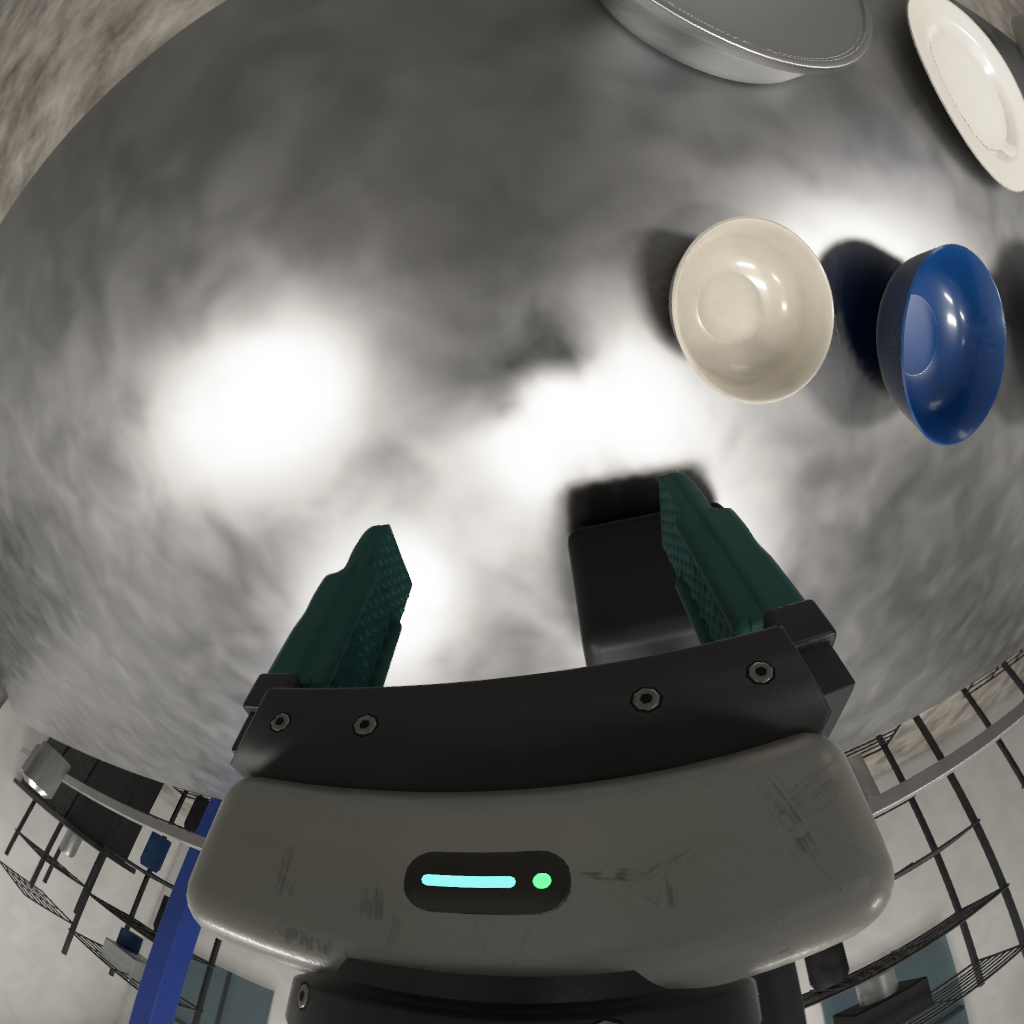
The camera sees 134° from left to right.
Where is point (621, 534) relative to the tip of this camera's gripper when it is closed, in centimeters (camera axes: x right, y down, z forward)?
(5.6, 0.5, 8.6)

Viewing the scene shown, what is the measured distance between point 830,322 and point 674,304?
3.41 inches

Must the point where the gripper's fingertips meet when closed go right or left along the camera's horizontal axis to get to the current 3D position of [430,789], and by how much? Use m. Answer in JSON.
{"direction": "left", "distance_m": 0.017}

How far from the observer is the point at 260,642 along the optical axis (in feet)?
1.066

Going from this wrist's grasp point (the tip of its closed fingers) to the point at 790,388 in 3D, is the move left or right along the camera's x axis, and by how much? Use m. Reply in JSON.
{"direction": "right", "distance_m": 0.132}

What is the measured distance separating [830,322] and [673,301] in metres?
0.087

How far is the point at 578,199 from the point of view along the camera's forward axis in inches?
6.97

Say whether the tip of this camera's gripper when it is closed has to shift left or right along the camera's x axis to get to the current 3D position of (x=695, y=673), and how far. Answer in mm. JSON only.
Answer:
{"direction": "right", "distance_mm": 22}

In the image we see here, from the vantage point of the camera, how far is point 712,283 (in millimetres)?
187

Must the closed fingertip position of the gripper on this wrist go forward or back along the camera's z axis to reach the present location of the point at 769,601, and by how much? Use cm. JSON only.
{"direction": "back", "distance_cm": 7.6}

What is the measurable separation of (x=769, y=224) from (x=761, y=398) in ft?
0.277

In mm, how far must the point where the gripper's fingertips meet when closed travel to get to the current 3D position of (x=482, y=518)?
111

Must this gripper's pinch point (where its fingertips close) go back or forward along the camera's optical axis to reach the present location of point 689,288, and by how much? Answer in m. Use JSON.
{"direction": "forward", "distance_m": 0.034}

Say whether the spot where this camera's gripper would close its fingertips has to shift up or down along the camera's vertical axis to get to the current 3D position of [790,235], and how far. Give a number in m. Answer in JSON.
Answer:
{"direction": "up", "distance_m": 0.135}

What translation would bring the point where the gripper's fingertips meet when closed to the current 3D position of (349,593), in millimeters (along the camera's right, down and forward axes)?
(-51, 15, -37)

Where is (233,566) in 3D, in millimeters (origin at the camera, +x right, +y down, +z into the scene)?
(-214, 42, 288)

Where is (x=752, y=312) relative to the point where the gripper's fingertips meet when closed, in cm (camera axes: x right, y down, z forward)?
(12.2, -11.4, 3.9)

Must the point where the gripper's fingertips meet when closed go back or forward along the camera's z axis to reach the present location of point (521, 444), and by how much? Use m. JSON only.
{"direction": "forward", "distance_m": 0.086}

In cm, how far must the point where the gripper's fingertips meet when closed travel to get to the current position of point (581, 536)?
10.1

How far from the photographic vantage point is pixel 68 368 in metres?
0.210
